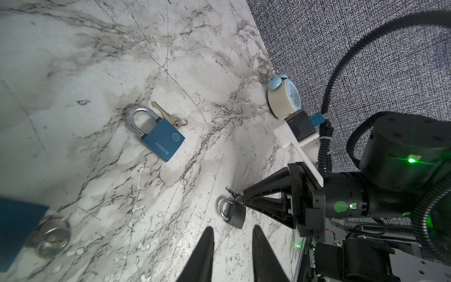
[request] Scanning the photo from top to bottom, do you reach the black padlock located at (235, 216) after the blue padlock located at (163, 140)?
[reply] yes
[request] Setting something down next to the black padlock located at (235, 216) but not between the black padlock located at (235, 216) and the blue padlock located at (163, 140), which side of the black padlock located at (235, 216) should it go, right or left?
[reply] right
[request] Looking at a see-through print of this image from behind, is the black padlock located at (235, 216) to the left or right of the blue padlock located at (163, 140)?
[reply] left
